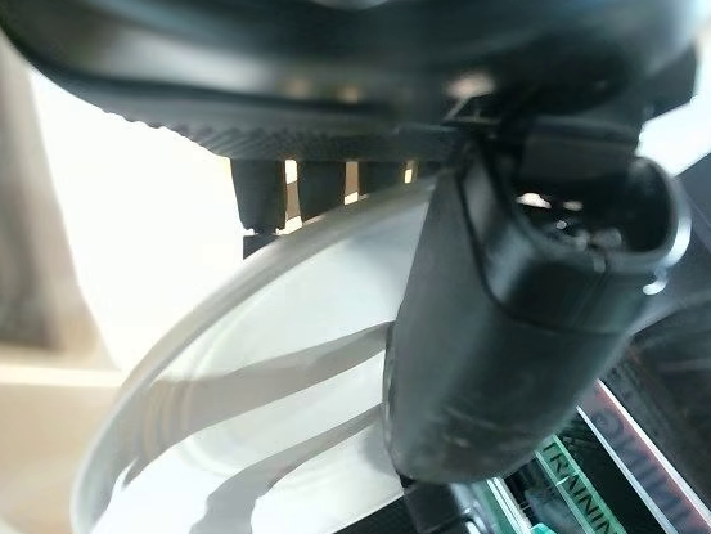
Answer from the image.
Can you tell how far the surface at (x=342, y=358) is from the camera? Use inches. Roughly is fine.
5in.
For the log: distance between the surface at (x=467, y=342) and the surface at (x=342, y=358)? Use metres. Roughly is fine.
0.08m.
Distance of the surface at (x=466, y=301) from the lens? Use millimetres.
56mm.
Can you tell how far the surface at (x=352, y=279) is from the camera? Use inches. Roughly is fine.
4in.
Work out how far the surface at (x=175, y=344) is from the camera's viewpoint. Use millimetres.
97mm.
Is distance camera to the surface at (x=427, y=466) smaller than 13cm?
Yes.
